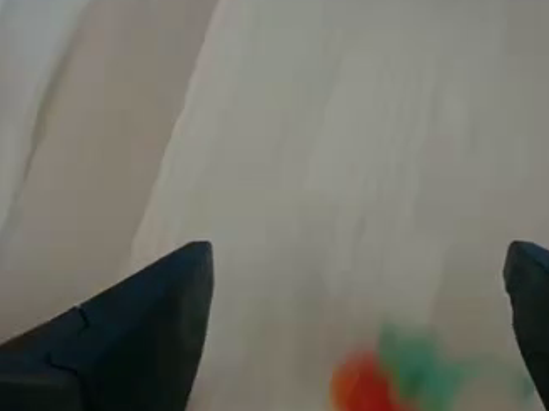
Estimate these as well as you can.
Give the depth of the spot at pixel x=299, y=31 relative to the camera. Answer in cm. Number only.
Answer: 15.4
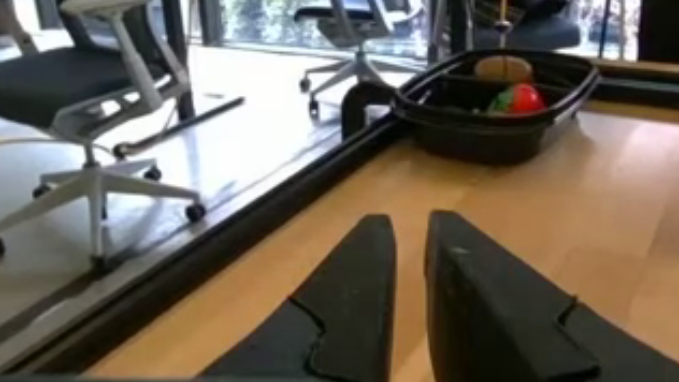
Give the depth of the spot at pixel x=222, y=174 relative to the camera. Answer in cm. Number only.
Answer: 243.6
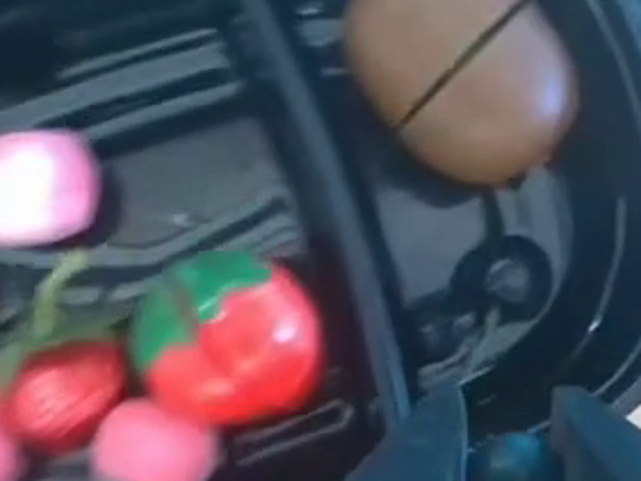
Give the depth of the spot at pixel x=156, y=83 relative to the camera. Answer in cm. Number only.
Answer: 22.4
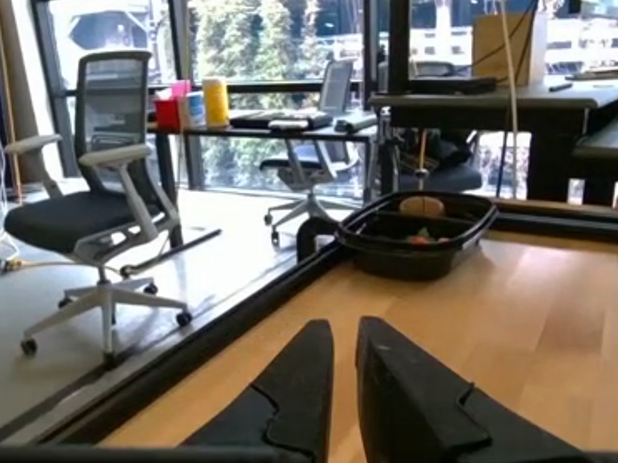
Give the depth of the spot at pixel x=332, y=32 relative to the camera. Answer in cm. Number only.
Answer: 321.3
